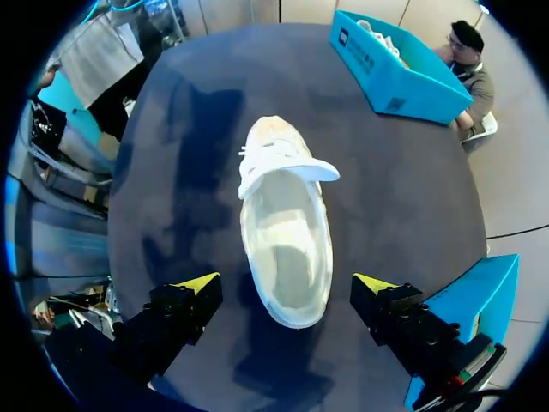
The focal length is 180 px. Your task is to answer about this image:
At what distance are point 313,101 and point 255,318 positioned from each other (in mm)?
416

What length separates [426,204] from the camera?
285 mm

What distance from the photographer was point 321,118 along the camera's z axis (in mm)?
314

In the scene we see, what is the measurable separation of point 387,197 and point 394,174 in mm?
53

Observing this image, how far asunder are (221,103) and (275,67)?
17.4 cm

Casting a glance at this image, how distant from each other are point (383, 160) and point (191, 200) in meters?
0.36

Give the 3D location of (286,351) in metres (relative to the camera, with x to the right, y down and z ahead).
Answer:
(-0.001, 0.230, 0.231)

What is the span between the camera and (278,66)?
1.147 ft

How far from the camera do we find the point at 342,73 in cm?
35.1

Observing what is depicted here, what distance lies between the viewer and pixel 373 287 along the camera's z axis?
8.3 cm

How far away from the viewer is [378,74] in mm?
258

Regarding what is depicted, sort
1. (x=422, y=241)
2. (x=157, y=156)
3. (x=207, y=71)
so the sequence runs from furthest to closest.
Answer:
(x=207, y=71)
(x=157, y=156)
(x=422, y=241)

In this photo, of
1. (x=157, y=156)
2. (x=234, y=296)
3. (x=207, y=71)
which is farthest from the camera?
(x=207, y=71)

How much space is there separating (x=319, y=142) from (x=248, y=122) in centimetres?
14.0

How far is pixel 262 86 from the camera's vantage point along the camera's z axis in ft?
1.09

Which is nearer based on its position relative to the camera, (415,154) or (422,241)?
(422,241)

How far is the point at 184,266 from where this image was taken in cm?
25.6

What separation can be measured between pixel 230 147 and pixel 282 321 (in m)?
0.28

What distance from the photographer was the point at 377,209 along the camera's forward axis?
28.1cm

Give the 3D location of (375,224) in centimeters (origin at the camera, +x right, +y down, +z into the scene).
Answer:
(14.8, 2.2, 27.5)

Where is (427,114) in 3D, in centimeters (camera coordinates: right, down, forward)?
(35.9, -24.6, 30.5)

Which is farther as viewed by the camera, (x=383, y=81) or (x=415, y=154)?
(x=415, y=154)

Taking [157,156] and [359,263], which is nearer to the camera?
[359,263]
